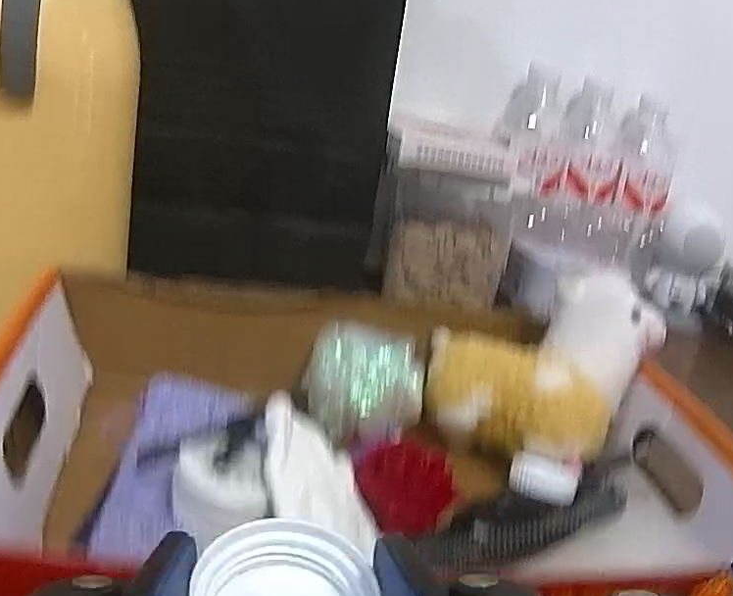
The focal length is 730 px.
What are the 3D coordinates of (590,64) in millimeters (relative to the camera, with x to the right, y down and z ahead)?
(232, -241, 702)

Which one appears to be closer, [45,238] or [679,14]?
[45,238]

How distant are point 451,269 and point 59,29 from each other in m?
0.360

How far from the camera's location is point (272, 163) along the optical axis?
571 millimetres

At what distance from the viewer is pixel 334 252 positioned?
1.961 feet

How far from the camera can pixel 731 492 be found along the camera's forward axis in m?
0.300

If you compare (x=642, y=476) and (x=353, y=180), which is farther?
(x=353, y=180)

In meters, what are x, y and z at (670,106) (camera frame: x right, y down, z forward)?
(0.332, -0.212, 0.731)

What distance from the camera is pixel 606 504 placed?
27.5cm

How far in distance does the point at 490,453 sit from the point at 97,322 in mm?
232

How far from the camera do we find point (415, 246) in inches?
23.67

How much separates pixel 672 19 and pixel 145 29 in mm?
534

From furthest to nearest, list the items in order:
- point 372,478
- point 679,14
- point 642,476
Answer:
point 679,14 > point 642,476 > point 372,478

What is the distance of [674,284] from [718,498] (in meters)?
0.486

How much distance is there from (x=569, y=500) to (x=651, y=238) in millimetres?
512

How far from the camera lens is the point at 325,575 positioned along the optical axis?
0.423 feet

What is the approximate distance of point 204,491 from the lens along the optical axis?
23.8cm

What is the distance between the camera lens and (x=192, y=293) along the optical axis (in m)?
0.387

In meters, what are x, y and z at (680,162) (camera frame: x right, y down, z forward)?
(0.351, -0.155, 0.755)

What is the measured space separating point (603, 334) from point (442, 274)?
24.2 centimetres

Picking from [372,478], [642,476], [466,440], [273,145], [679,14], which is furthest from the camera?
[679,14]

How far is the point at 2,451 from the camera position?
249mm

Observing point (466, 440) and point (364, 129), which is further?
point (364, 129)
